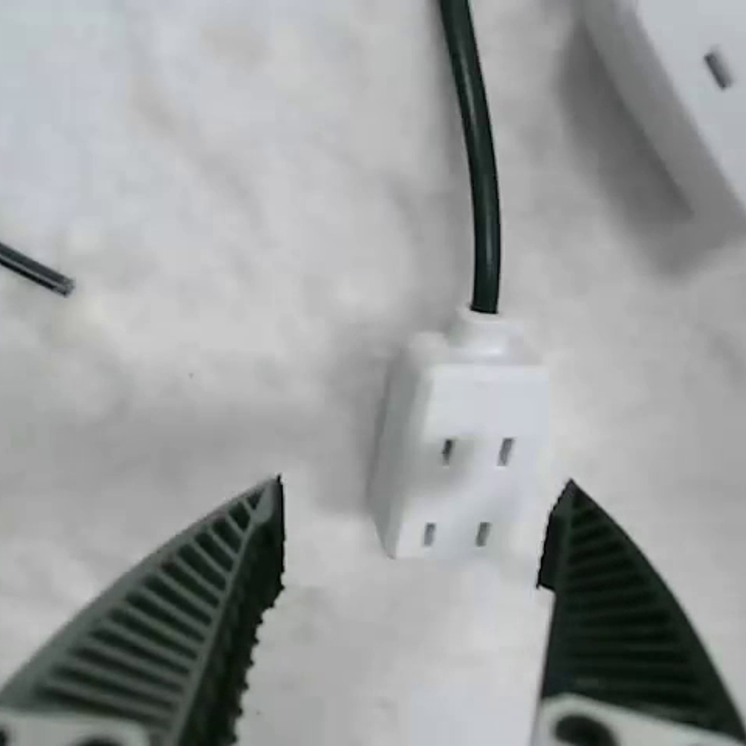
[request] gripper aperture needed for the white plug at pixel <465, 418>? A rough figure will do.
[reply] 31 mm.
